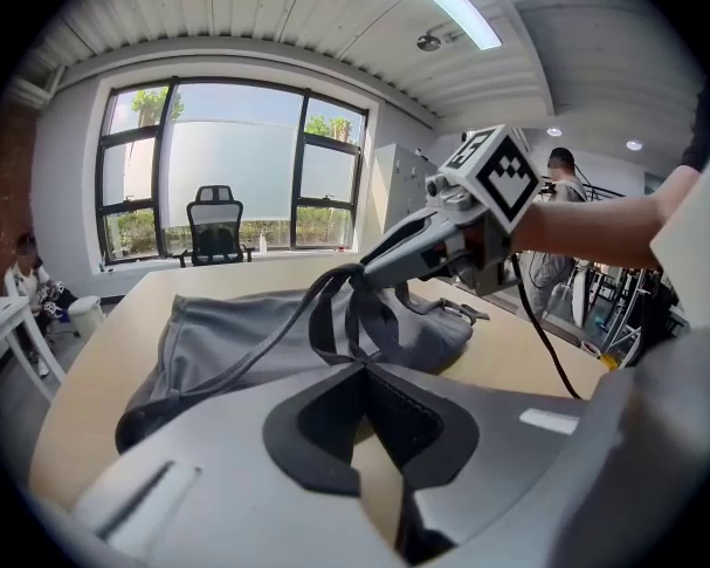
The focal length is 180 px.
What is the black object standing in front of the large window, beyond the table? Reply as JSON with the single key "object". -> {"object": "office chair"}
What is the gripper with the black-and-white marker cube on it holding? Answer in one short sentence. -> It is holding dark, strap-like fabric strings.
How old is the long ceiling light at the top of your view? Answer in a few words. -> Can't tell from the photo.
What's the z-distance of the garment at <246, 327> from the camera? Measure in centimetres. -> Looks like 25.4 centimeters.
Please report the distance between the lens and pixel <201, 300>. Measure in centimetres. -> Looks like 26.1 centimeters.
